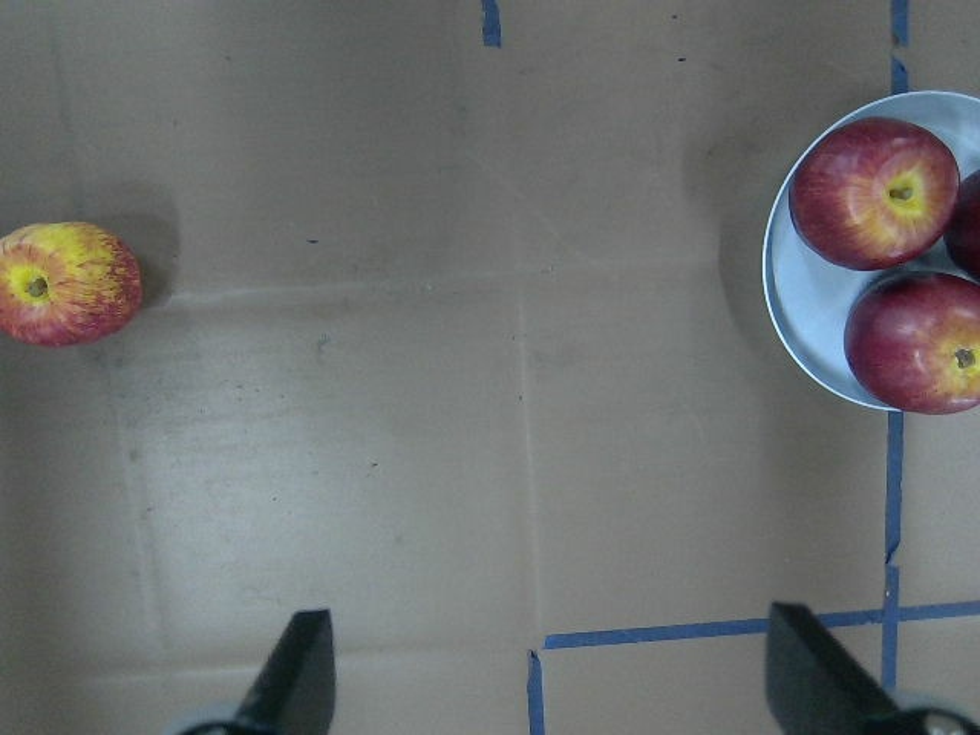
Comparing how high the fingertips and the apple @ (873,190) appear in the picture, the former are lower.
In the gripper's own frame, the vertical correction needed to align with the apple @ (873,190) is 5 inches up.
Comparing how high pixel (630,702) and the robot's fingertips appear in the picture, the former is lower.
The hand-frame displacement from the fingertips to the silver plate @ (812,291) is 7 inches right, 3 inches up and 11 inches forward.
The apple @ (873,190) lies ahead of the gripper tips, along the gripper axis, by 8 inches.
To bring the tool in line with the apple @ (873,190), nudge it right.
